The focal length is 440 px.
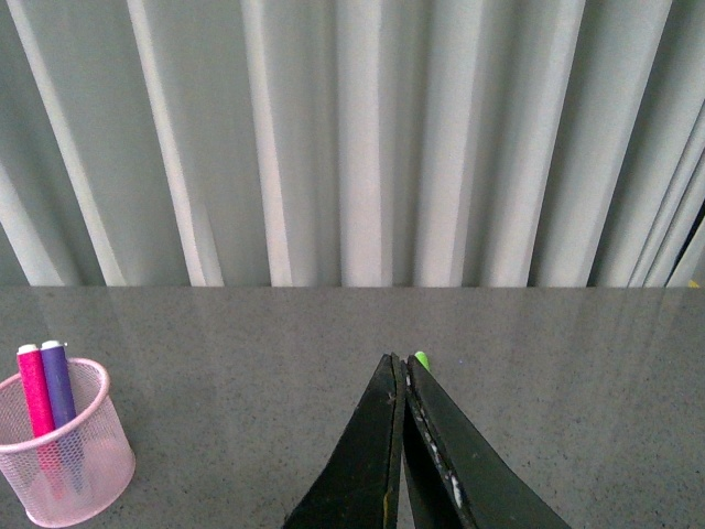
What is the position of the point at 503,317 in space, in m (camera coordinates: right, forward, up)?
(0.202, 0.587, -0.065)

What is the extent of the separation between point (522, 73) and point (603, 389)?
0.376m

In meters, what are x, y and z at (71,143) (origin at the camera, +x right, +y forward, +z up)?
(-0.350, 0.540, 0.157)

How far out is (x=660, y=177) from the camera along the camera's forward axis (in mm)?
556

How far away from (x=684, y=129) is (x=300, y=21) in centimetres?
47.5

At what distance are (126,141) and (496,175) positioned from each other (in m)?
0.506

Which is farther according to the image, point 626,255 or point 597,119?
point 626,255

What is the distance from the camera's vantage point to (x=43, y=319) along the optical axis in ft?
1.954

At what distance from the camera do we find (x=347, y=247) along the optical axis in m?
0.649

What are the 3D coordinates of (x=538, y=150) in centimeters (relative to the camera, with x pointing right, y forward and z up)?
(23.1, 54.4, 14.9)

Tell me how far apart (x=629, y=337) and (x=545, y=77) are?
33.4cm

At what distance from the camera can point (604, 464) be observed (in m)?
0.381

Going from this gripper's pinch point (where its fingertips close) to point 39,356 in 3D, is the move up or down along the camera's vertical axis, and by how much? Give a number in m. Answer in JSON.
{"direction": "down", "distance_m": 0.044}

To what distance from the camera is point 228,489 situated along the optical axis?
36.5cm

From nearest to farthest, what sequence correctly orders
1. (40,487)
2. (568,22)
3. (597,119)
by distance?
(40,487) → (568,22) → (597,119)

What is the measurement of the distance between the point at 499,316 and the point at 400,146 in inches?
10.43

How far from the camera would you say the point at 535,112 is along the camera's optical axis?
52.6 centimetres

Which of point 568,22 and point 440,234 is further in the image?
point 440,234

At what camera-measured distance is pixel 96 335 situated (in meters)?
0.562

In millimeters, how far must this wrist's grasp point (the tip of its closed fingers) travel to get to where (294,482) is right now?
320

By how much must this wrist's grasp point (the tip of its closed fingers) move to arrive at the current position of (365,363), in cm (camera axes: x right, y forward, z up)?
(0.6, 40.6, -8.5)

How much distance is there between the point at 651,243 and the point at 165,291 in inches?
27.68

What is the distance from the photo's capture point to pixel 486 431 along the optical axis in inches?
16.38

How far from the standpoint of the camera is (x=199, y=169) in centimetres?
57.9

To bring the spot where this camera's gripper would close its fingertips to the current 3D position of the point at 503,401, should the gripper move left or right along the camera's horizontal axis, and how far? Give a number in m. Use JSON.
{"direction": "right", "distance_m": 0.147}

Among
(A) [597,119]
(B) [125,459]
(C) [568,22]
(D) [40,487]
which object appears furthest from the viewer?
(A) [597,119]

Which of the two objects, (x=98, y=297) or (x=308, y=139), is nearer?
(x=308, y=139)
